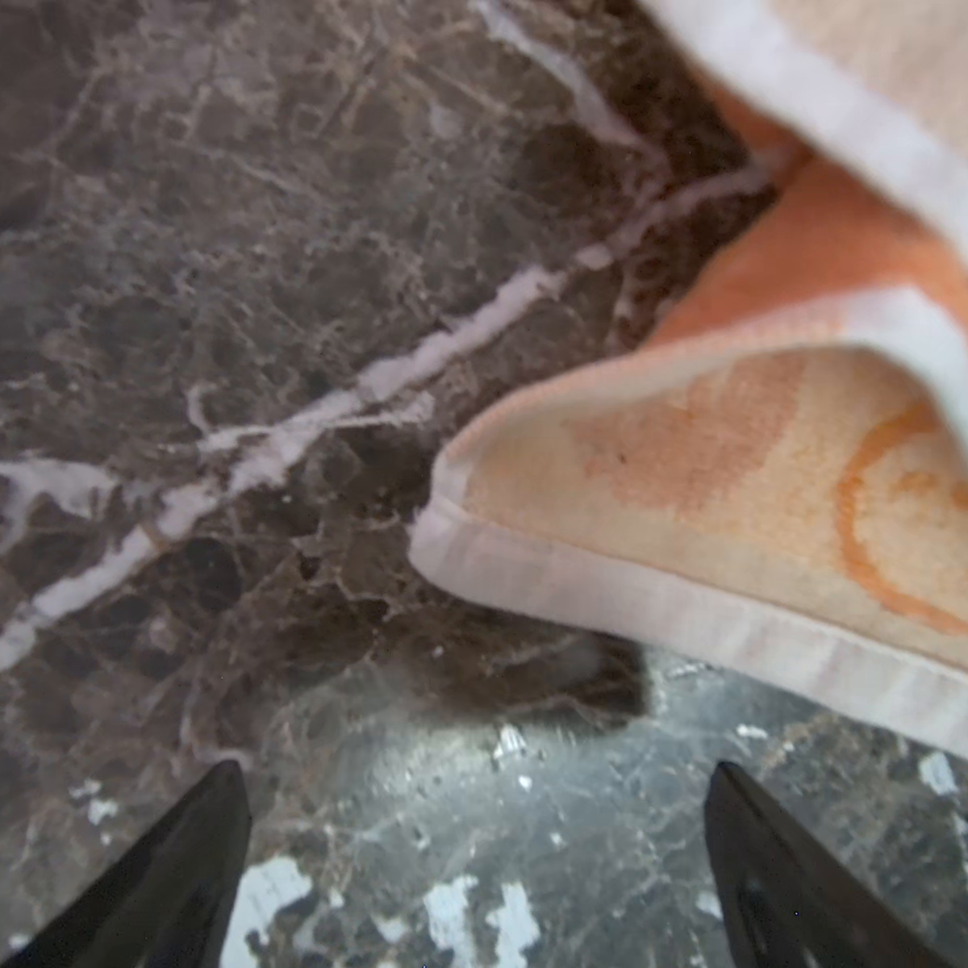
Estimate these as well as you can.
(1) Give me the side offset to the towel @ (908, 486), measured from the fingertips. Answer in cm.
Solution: 7.9 centimetres to the right.
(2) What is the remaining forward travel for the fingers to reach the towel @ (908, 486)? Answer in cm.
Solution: 2.4 centimetres.
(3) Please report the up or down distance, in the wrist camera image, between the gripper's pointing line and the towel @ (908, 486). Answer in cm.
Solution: 4.4 centimetres up.
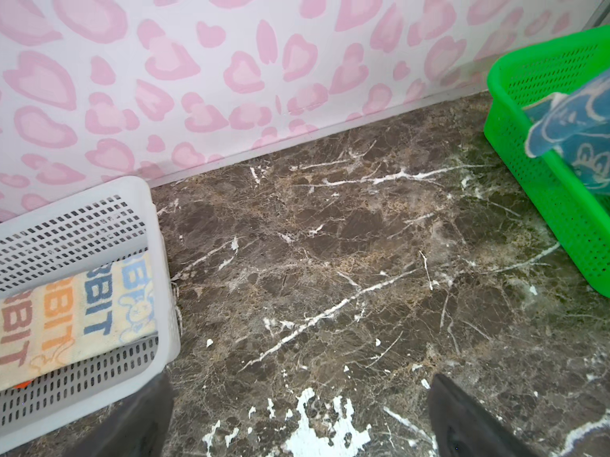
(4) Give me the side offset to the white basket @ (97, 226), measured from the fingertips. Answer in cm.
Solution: 29.8 centimetres to the left.
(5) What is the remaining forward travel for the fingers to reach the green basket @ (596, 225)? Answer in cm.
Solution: 19.6 centimetres.
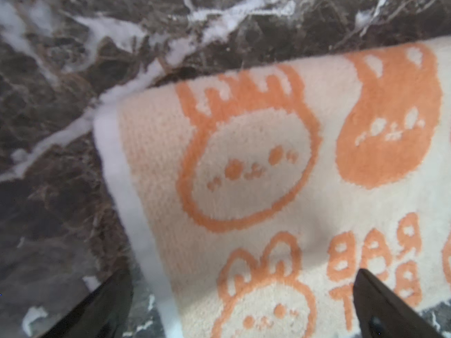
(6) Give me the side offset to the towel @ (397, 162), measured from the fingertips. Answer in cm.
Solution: 6.9 centimetres to the right.
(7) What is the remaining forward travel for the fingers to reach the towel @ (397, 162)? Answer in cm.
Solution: 2.5 centimetres.
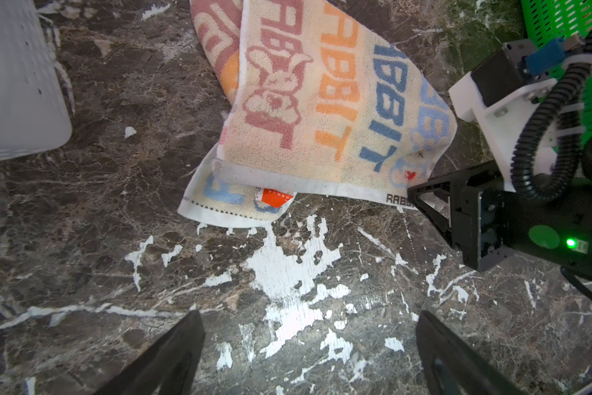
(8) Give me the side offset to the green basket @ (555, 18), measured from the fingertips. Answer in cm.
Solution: 31.7 centimetres to the right.
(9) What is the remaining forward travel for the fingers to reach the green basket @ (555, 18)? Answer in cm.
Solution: 27.8 centimetres.
